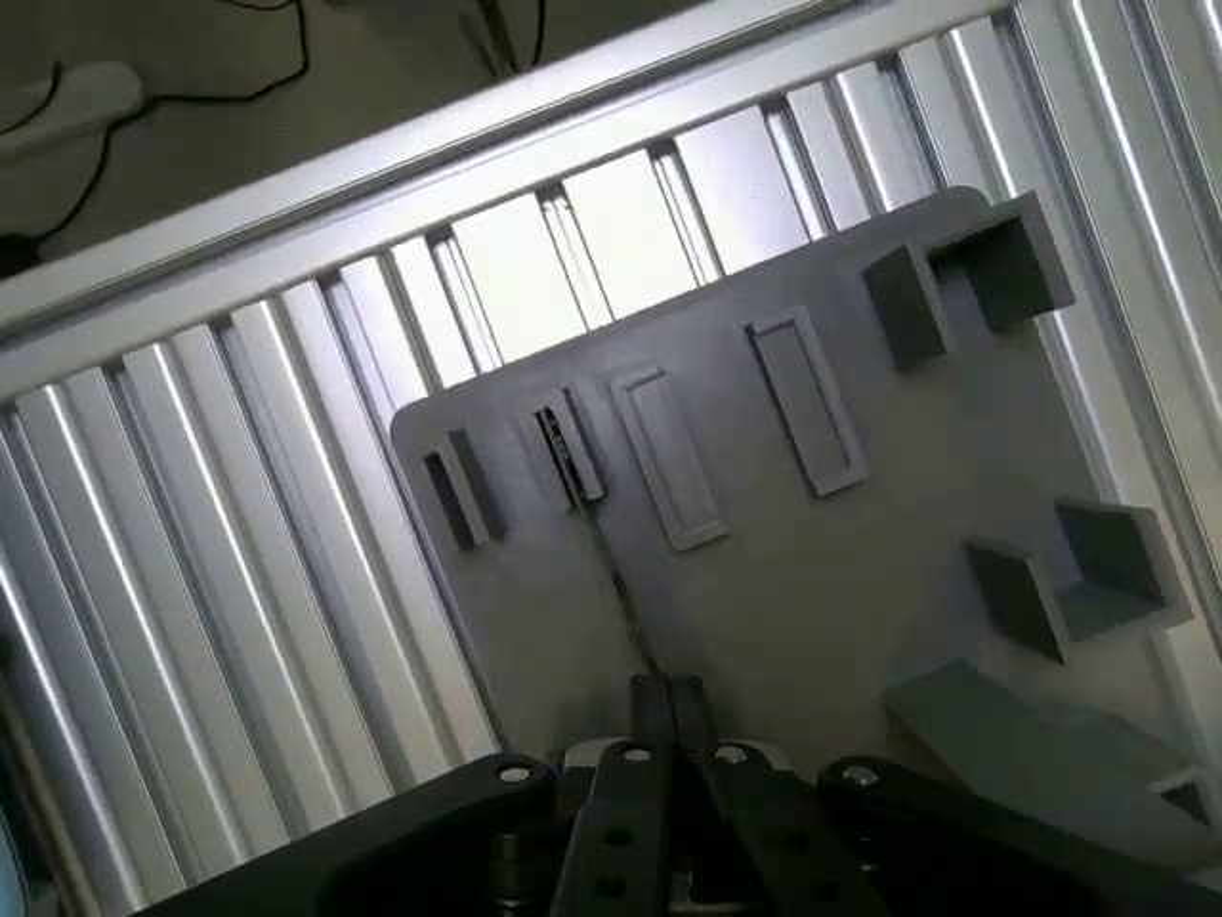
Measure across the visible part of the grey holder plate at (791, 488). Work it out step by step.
True size ~ 21.1 cm
Edge pixels: (447, 598), (1080, 451)
Size in pixels = sqrt((1080 - 447)**2 + (598 - 451)**2) = 650 px
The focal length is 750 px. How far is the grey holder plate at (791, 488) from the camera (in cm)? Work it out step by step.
Depth = focal length * true size / size in pixels = 750 * 21.1 / 650 = 24.3 cm
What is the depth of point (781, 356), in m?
0.234
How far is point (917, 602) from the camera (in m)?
0.242
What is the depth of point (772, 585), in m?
0.243
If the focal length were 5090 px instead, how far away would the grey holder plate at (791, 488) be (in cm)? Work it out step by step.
Depth = focal length * true size / size in pixels = 5090 * 21.1 / 650 = 165.2 cm
